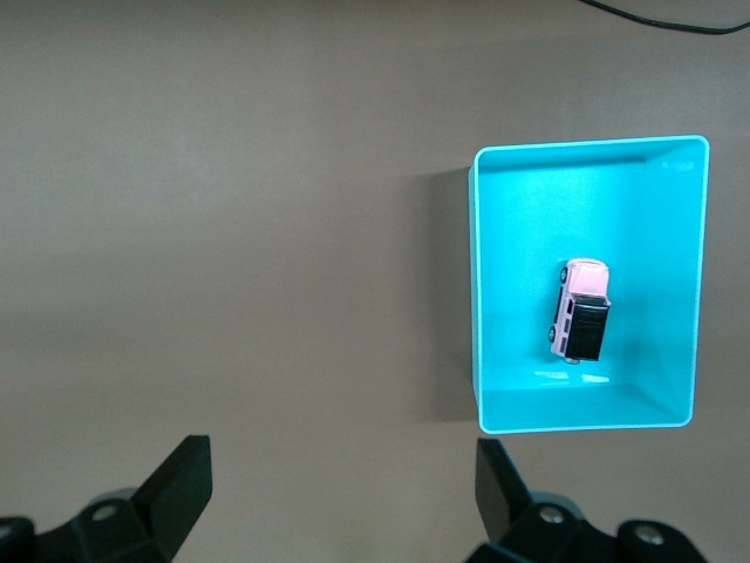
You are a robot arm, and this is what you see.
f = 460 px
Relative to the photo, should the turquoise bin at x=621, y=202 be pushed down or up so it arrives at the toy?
Down.
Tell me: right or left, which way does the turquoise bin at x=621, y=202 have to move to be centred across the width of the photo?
Left.
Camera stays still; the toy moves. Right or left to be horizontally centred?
Left.
